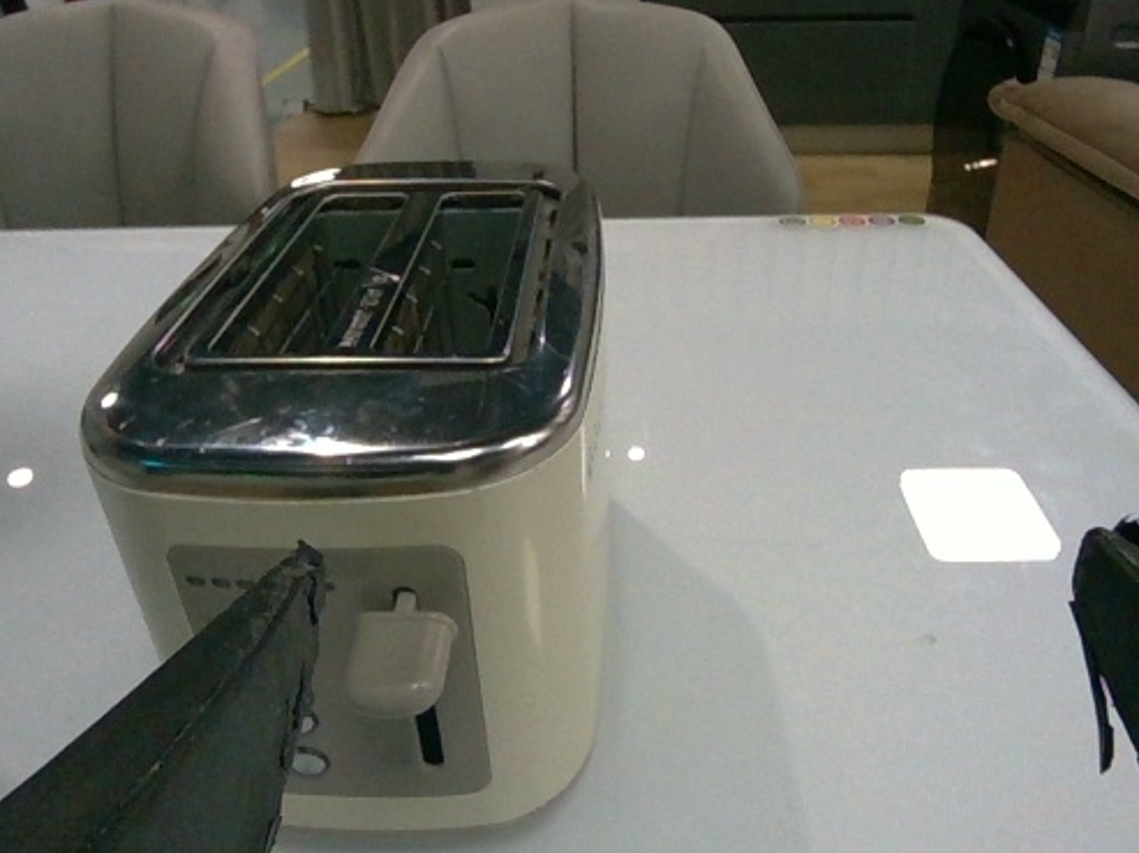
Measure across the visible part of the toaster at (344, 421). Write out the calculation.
Real size: about 27.4 cm
Opposite edges: (344, 169), (344, 828)
Size in the image = 828 - 169 = 659 px
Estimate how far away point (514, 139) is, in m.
1.025
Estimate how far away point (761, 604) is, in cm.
45.1
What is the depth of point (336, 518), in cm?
24.3
